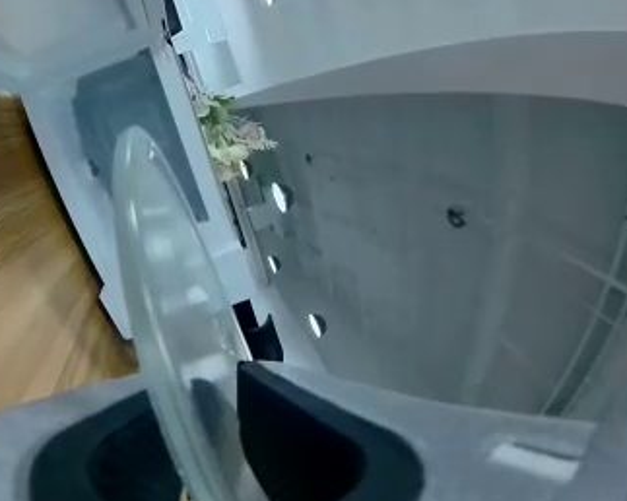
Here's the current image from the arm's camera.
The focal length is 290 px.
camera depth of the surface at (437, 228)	3.03 metres.
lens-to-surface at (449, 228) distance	2.91 metres.
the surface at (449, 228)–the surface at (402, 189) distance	0.64 metres.
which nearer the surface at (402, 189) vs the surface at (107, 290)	The surface at (107, 290).
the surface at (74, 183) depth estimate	0.31 metres.
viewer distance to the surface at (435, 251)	3.18 metres.
